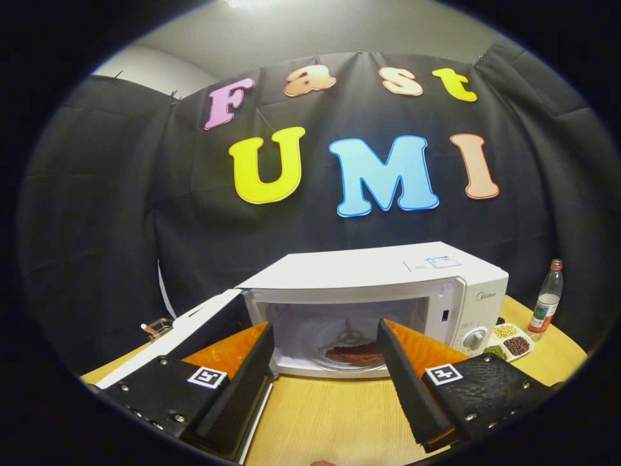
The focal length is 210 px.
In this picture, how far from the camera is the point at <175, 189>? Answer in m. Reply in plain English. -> The point at <175, 189> sits about 0.770 m away.
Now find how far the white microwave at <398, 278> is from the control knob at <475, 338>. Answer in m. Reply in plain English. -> My estimate is 0.155 m.
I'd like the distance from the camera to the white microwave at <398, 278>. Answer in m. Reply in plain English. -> About 0.232 m.
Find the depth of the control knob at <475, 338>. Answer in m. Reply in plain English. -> I'd say 0.179 m.
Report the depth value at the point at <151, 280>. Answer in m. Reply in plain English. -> Estimated at 0.725 m.
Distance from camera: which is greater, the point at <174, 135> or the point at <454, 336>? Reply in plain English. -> I think the point at <174, 135>.
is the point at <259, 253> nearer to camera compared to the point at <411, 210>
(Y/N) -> N.
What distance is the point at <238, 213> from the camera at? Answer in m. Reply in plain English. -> Approximately 0.745 m.
